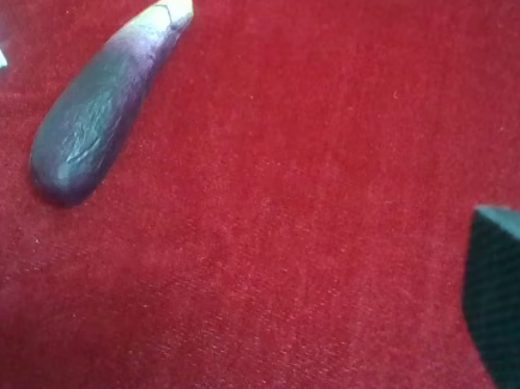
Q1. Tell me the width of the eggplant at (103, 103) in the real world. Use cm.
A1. 4cm

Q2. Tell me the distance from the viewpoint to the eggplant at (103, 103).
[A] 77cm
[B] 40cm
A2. [B]

